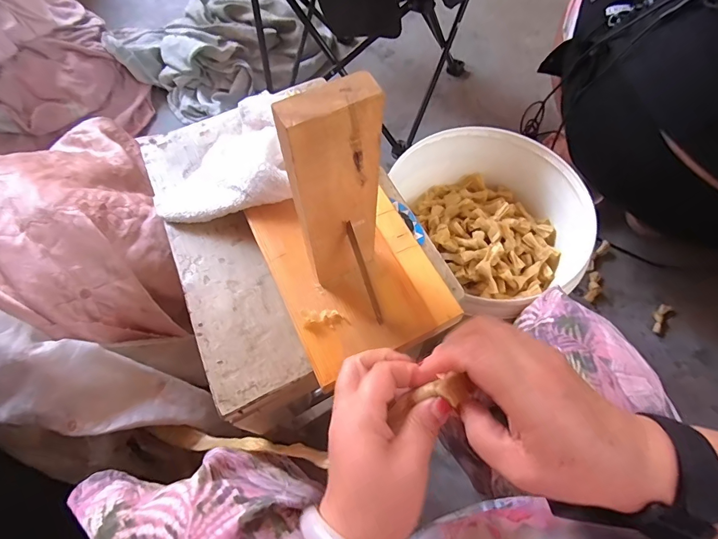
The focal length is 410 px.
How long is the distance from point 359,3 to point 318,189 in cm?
60.4

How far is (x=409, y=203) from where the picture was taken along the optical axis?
0.724 metres

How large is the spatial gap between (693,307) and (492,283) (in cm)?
60.3

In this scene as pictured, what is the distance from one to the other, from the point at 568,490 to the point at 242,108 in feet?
1.599

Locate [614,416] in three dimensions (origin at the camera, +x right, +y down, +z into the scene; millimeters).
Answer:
(149, 86, 236)

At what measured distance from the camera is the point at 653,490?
215mm

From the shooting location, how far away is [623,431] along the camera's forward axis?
0.230 metres

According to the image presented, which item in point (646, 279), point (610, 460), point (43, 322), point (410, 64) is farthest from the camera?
point (410, 64)

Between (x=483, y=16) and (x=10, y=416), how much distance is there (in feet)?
4.538

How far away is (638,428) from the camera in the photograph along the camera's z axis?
0.771 ft

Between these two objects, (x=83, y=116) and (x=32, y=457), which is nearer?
(x=32, y=457)

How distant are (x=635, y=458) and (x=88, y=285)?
547 mm

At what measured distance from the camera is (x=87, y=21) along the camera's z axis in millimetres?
1092

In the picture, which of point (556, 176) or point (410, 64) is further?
point (410, 64)

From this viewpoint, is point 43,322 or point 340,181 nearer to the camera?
point 340,181

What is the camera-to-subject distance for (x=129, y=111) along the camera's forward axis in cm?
105.9

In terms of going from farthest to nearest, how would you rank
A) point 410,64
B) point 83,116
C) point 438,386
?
point 410,64 > point 83,116 > point 438,386

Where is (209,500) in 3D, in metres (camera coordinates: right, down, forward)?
(-0.118, 0.183, 0.320)

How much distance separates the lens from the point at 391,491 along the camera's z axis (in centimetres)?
23.2

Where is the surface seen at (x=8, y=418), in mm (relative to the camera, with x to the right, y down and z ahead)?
(-378, 161, 437)

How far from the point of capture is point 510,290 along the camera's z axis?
603mm

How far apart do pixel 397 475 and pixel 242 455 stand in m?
0.266

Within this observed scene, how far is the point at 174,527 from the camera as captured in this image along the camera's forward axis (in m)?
0.298
